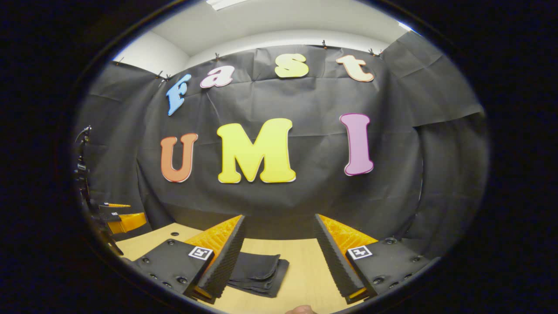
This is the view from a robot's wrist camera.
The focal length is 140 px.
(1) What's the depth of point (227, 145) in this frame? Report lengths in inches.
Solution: Roughly 23.7 in
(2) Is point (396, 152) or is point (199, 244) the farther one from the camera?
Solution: Point (396, 152)
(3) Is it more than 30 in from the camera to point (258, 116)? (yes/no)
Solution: No
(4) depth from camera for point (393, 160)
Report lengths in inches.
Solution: Roughly 21.4 in
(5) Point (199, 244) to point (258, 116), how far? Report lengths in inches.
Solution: Roughly 24.3 in
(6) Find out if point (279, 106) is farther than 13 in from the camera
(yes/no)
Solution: Yes
